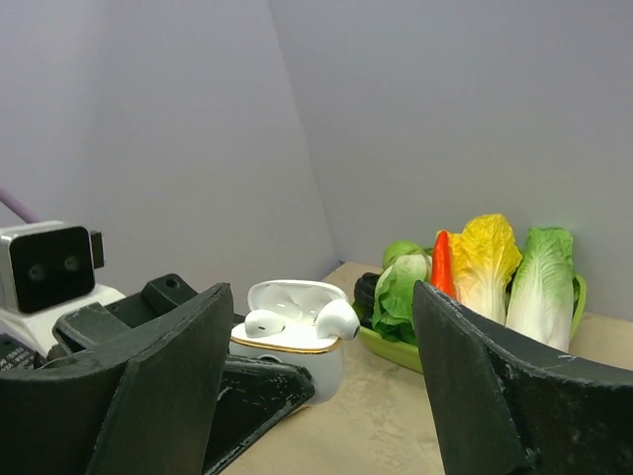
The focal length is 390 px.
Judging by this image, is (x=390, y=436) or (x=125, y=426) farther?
(x=390, y=436)

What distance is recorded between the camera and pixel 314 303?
17.7 centimetres

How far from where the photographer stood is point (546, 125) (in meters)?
0.581

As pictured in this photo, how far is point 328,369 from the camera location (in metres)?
0.156

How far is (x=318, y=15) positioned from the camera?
774mm

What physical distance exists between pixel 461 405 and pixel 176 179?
0.746m

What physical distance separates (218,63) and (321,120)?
251 millimetres

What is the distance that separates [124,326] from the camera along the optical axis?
0.608 ft

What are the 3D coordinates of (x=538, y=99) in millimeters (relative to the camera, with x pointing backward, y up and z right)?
(-572, 214, 318)

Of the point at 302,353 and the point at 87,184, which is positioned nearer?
the point at 302,353

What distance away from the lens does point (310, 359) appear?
155 mm

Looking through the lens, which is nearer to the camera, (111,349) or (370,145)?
(111,349)

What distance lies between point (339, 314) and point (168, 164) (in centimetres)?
67.6

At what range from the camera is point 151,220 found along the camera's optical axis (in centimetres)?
72.7

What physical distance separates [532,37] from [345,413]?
0.621 meters

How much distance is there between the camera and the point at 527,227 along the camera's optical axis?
0.674 metres

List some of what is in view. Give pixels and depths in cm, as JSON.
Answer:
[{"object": "white case", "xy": [292, 361], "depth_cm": 15.8}, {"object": "taller earbud", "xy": [336, 317], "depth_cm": 15.8}]

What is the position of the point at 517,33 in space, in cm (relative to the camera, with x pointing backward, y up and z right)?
(-55.8, 30.5, 28.1)
